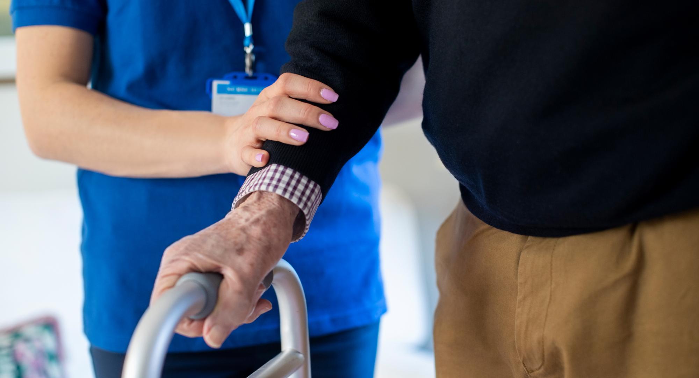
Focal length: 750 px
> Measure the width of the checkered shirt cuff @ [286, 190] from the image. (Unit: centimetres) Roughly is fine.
8 cm
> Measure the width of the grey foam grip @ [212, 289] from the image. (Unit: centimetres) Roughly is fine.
3 cm
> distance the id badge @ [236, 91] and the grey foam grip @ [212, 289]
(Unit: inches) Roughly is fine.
16 in
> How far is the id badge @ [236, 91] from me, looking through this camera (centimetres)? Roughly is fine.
97 cm
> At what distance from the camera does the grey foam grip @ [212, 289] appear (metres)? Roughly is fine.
0.62 m
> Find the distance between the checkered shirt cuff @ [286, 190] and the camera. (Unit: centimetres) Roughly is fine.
76 cm
